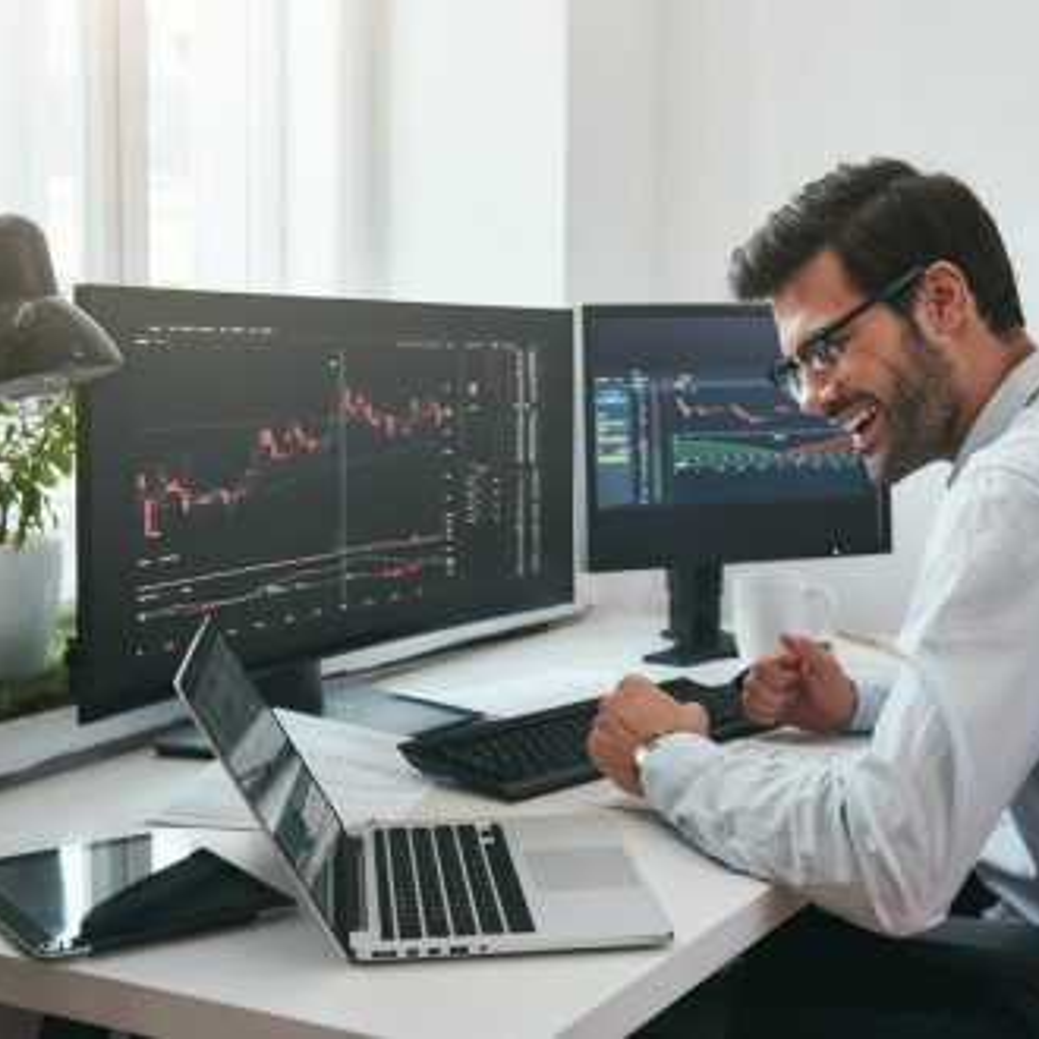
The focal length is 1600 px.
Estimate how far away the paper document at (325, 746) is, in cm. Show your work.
Edges: (160, 806), (434, 789)
True span: about 25.8 cm
Span in the image = sqrt((434 - 160)^2 + (806 - 789)^2) = 275 px
Depth = focal length * true span / span in the image = 1600 * 25.8 / 275 = 150.1 cm
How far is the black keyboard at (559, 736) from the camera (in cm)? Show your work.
Edges: (418, 770), (744, 704)
True span: about 32.4 cm
Span in the image = sqrt((744 - 418)^2 + (770 - 704)^2) = 333 px
Depth = focal length * true span / span in the image = 1600 * 32.4 / 333 = 155.7 cm
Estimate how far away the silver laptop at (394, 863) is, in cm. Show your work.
Edges: (175, 682), (672, 938)
True span: about 41.8 cm
Span in the image = sqrt((672 - 175)^2 + (938 - 682)^2) = 559 px
Depth = focal length * true span / span in the image = 1600 * 41.8 / 559 = 119.6 cm
